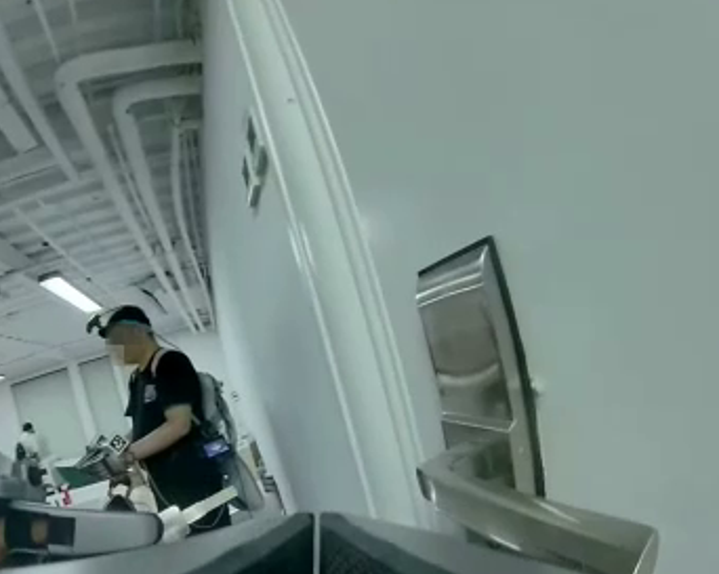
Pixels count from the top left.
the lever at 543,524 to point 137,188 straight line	216.7 centimeters
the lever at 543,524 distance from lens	8.9 centimeters
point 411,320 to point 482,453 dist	11.7 centimeters
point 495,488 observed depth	12.4 centimeters
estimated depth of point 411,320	25.7 centimeters
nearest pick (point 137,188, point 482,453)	point 482,453
